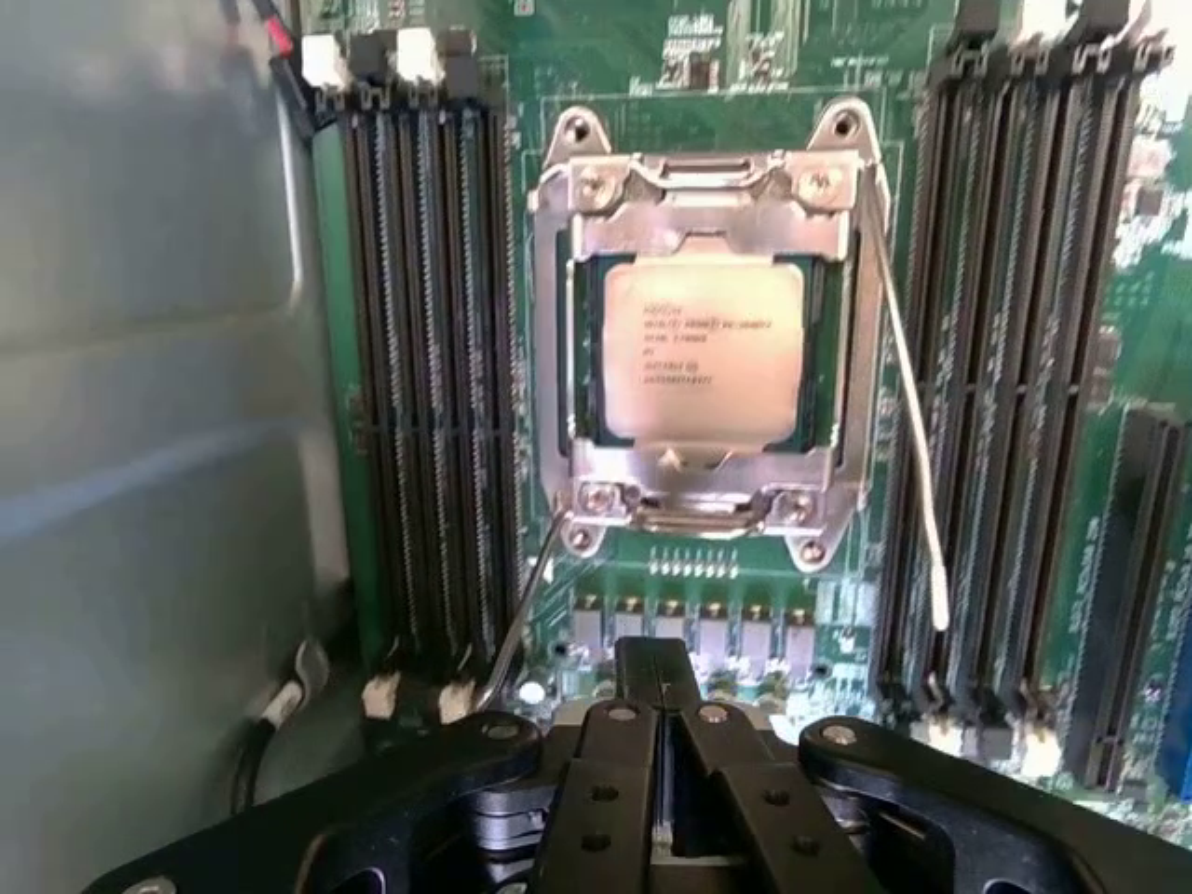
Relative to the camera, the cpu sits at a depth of 6.3 inches.
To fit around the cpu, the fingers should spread 1.7 inches.
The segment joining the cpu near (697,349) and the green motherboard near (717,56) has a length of 2.4 inches.
